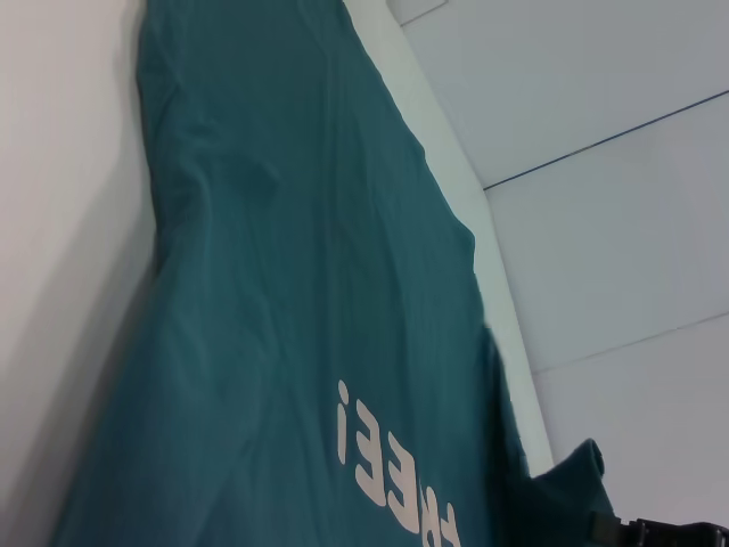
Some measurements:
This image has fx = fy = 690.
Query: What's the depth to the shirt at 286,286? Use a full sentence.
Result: The image puts the shirt at 286,286 at a depth of 35.0 cm.
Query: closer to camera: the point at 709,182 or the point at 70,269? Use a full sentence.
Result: Of the point at 709,182 and the point at 70,269, nearest the camera position is the point at 70,269.
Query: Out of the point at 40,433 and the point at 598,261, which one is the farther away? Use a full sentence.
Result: Between the point at 40,433 and the point at 598,261, the object deeper in the scene is the point at 598,261.
